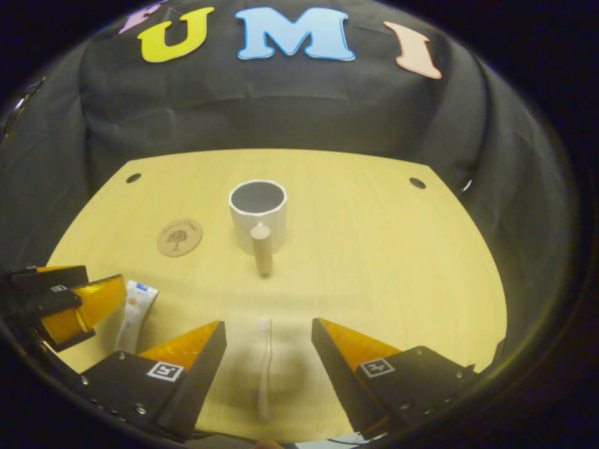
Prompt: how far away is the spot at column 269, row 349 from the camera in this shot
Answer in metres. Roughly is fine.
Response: 0.20

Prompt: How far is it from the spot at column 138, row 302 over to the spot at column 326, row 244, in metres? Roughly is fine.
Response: 0.31

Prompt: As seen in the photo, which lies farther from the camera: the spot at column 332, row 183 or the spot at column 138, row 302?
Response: spot at column 332, row 183

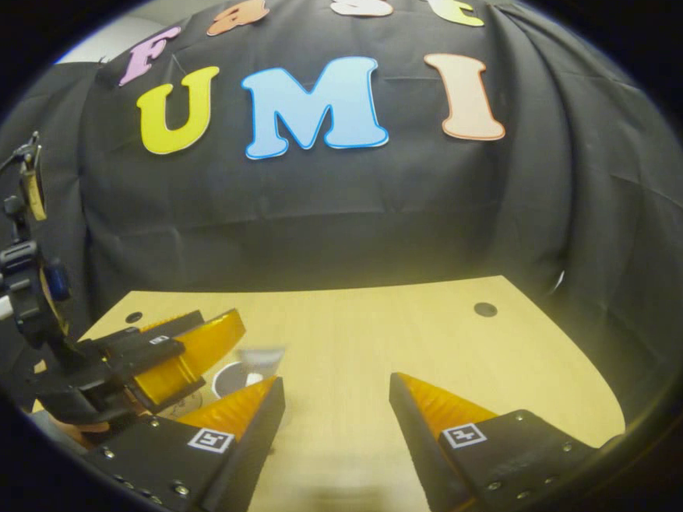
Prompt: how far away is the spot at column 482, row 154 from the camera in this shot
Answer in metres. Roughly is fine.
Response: 0.51

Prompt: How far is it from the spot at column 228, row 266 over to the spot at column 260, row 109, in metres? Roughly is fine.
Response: 0.53

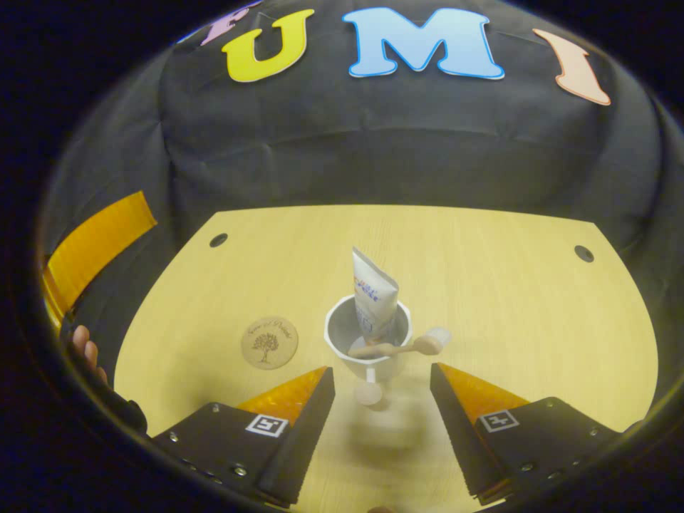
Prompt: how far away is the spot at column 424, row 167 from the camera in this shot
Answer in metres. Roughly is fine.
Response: 0.51

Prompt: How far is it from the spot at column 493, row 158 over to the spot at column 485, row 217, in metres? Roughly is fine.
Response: 0.18

